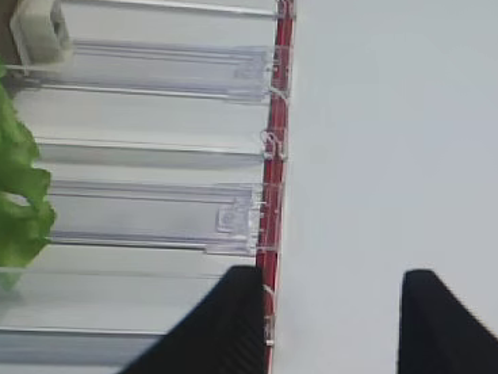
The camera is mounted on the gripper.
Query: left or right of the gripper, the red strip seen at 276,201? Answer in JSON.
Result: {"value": "left"}
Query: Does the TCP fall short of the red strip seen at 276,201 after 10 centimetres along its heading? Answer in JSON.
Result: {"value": true}
